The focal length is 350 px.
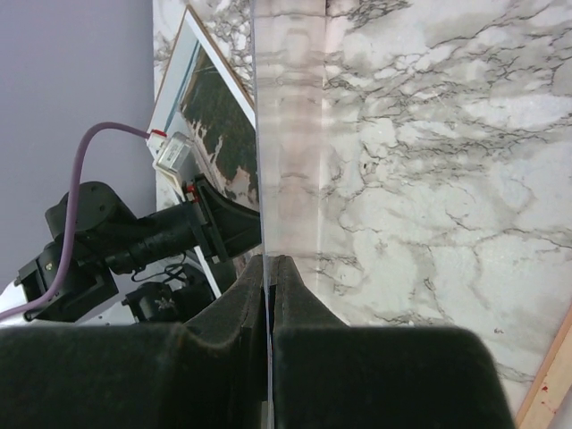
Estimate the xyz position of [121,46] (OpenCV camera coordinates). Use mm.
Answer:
(-336, -340, 696)

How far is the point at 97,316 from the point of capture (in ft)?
1.751

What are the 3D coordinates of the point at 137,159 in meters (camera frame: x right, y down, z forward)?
(-0.337, -0.127, 0.778)

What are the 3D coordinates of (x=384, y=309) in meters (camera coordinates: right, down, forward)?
(0.106, 0.103, 0.386)

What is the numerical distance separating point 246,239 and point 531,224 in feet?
0.937

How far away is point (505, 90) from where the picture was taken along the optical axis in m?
0.273

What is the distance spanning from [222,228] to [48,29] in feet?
1.746

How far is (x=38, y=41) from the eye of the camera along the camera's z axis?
1.998 feet

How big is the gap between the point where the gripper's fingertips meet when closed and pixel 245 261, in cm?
41.5

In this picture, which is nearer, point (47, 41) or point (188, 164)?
point (188, 164)

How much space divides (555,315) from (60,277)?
440 mm

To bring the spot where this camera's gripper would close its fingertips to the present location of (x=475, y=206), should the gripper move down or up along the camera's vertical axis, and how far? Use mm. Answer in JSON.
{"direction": "up", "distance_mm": 29}

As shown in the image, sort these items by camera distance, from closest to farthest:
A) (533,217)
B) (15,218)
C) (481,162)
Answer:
(533,217), (481,162), (15,218)

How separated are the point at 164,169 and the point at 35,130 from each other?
1.426 ft

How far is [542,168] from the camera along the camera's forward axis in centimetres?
26.3

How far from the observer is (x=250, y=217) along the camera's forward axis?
1.387 feet

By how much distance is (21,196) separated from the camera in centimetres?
65.0

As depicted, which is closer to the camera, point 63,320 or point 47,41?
point 63,320

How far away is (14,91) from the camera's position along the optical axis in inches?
23.78

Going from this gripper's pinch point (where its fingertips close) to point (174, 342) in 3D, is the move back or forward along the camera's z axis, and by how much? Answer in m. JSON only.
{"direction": "back", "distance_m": 0.116}

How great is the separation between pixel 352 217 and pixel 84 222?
27.5 cm

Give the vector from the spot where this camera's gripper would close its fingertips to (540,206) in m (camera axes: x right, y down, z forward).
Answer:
(0.201, -0.027, 0.119)

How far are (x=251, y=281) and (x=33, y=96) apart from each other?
72.2cm

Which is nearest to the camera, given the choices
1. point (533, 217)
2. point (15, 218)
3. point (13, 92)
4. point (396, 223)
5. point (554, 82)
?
point (554, 82)

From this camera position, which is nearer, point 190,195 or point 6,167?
point 190,195

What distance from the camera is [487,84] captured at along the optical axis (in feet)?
0.923

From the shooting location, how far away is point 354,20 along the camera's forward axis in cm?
36.0
